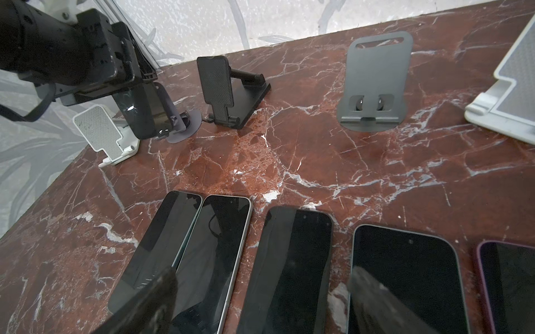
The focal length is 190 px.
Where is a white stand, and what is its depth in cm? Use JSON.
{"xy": [101, 130], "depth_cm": 35.9}
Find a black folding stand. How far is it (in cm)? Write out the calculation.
Location: (229, 92)
Edges: (210, 122), (235, 69)
Size in pixels = √((235 − 210)² + (122 − 69)²) = 59 px
Physical size ≈ 9.5 cm
Distance = focal length × physical size / size in pixels = 190 × 9.5 / 59 = 30.6 cm
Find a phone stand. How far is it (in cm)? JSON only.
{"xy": [185, 127], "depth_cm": 37.5}
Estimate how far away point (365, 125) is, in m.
0.244
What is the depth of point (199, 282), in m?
0.200
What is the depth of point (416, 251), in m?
0.152
